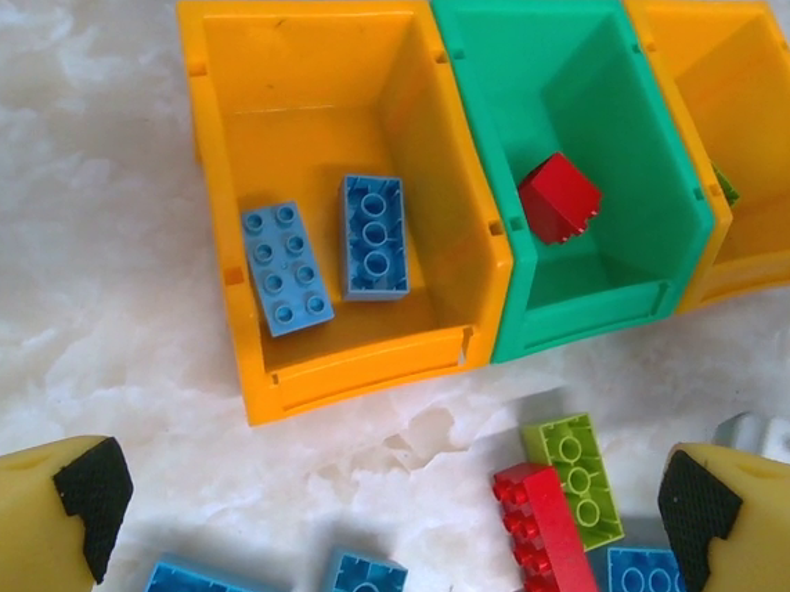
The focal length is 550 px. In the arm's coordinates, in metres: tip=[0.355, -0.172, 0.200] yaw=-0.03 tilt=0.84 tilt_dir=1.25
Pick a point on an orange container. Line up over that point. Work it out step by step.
Orange container: pixel (316, 91)
Spot straight below the gripper: (270, 461)
Offset right in the image ≈ 0.007 m
Offset up in the image ≈ 0.195 m
Image right, in the arm's axes = (cos(yaw), sin(yaw)) = (cos(-0.03), sin(-0.03)) = (1.000, -0.030)
Image up, in the arm's axes = (-sin(yaw), cos(yaw)) = (0.030, 1.000)
Move = offset right × image right + offset up × image up = 0.007 × (1.000, -0.030) + 0.195 × (0.030, 1.000) = (0.013, 0.195) m
Target = tip + move = (0.355, -0.172) + (0.013, 0.195) = (0.368, 0.023) m
Distance to move = √(0.013² + 0.195²) = 0.195 m
Lined up to begin with (within 0.02 m)? 0.195 ≥ 0.02, so no
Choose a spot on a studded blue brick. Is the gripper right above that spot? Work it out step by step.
Studded blue brick: pixel (356, 574)
Spot straight below the gripper: (270, 461)
Offset right in the image ≈ 0.040 m
Offset up in the image ≈ -0.048 m
Image right, in the arm's axes = (cos(yaw), sin(yaw)) = (cos(-0.03), sin(-0.03)) = (1.000, -0.030)
Image up, in the arm's axes = (-sin(yaw), cos(yaw)) = (0.030, 1.000)
Move = offset right × image right + offset up × image up = 0.040 × (1.000, -0.030) + (-0.048) × (0.030, 1.000) = (0.039, -0.049) m
Target = tip + move = (0.355, -0.172) + (0.039, -0.049) = (0.394, -0.221) m
Distance to move = √(0.039² + (-0.049)²) = 0.063 m
Lined up (within 0.02 m)? 0.063 ≥ 0.02, so no
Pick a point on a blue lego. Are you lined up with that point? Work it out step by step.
Blue lego: pixel (177, 576)
Spot straight below the gripper: (270, 461)
Offset right in the image ≈ -0.036 m
Offset up in the image ≈ -0.045 m
Image right, in the arm's axes = (cos(yaw), sin(yaw)) = (cos(-0.03), sin(-0.03)) = (1.000, -0.030)
Image up, in the arm's axes = (-sin(yaw), cos(yaw)) = (0.030, 1.000)
Move = offset right × image right + offset up × image up = -0.036 × (1.000, -0.030) + (-0.045) × (0.030, 1.000) = (-0.037, -0.044) m
Target = tip + move = (0.355, -0.172) + (-0.037, -0.044) = (0.318, -0.216) m
Distance to move = √((-0.037)² + (-0.044)²) = 0.057 m
Lined up (within 0.02 m)? 0.057 ≥ 0.02, so no
